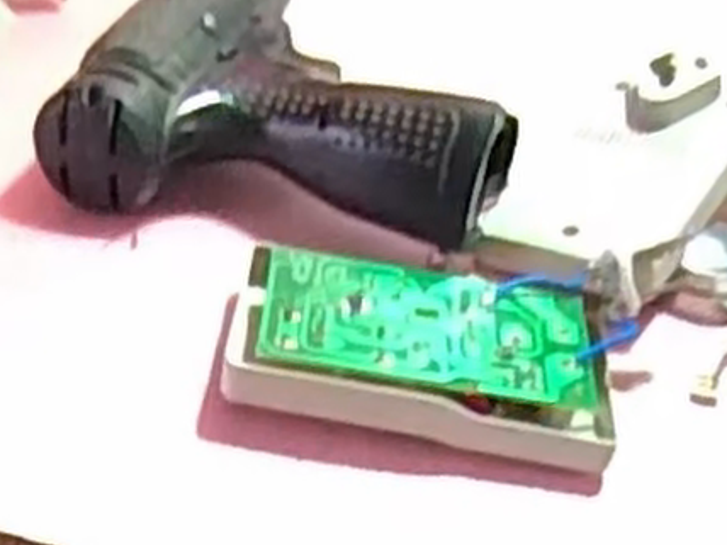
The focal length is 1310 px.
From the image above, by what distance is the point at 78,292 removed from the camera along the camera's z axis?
409 mm

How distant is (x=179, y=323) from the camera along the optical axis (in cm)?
40.7

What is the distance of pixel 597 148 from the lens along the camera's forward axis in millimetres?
486

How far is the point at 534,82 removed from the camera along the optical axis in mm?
523

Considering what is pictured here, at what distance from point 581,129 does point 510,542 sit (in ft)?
0.606

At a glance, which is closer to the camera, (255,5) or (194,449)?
(194,449)

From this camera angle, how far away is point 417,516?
36.8cm

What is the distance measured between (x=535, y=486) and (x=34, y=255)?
174 millimetres

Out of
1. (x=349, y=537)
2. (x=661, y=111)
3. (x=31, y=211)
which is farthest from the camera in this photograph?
(x=661, y=111)

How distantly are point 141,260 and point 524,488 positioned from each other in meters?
0.142

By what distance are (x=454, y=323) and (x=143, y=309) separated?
0.317 feet

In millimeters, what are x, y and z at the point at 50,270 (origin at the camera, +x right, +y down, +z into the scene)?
(-101, -1, 416)

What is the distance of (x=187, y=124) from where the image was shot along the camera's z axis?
428mm

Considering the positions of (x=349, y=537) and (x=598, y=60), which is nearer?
(x=349, y=537)

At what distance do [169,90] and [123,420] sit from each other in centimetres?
12.5

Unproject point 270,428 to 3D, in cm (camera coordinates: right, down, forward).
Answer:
(-2.7, 4.5, 37.9)

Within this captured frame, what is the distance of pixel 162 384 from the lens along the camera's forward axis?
0.386 m

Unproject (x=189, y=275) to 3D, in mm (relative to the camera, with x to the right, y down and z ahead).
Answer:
(-56, 1, 423)

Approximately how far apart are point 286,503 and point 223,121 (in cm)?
13.6

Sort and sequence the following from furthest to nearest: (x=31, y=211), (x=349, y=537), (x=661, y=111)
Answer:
(x=661, y=111)
(x=31, y=211)
(x=349, y=537)

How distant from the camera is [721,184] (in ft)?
1.539

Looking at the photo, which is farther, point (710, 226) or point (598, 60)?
point (598, 60)

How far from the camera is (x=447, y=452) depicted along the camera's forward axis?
0.383 m
